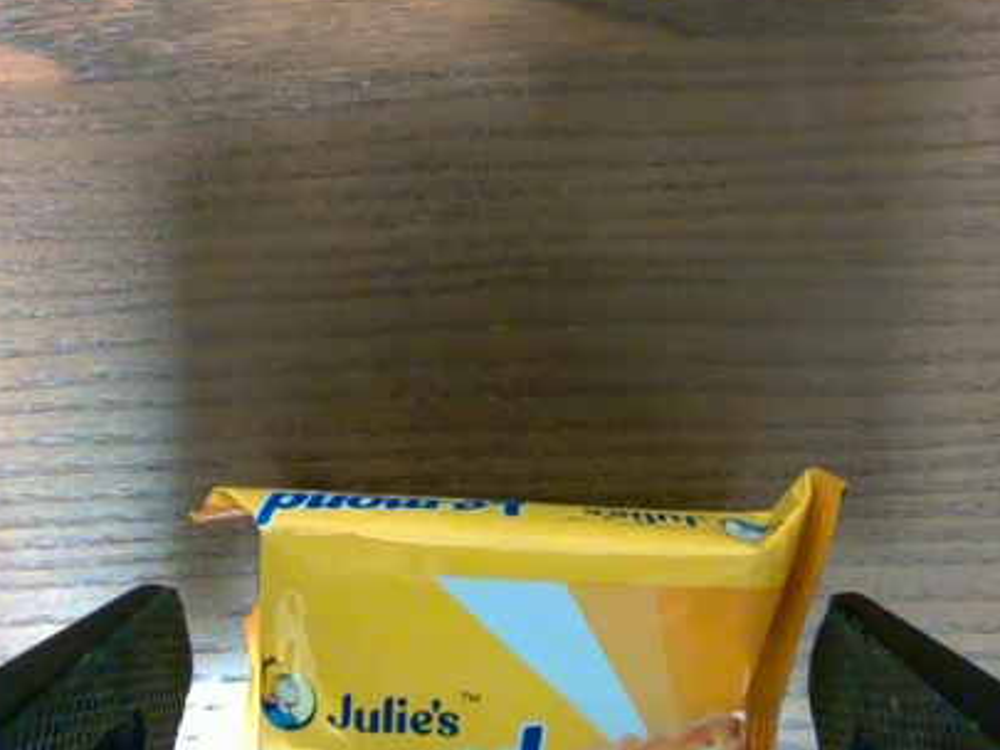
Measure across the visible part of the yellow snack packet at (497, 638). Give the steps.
True size ≈ 6.1 cm
Edges: (251, 645), (801, 631)
Size in the image = √((801 − 251)² + (645 − 631)²) = 550 px
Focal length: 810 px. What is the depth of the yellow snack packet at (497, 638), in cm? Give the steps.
Distance = focal length × true size / size in the image = 810 × 6.1 / 550 = 9.0 cm
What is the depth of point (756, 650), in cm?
8.8
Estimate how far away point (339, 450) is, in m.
0.110
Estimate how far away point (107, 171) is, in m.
0.104
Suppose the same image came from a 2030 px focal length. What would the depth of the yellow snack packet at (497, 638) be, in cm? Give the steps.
Distance = focal length × true size / size in the image = 2030 × 6.1 / 550 = 22.5 cm
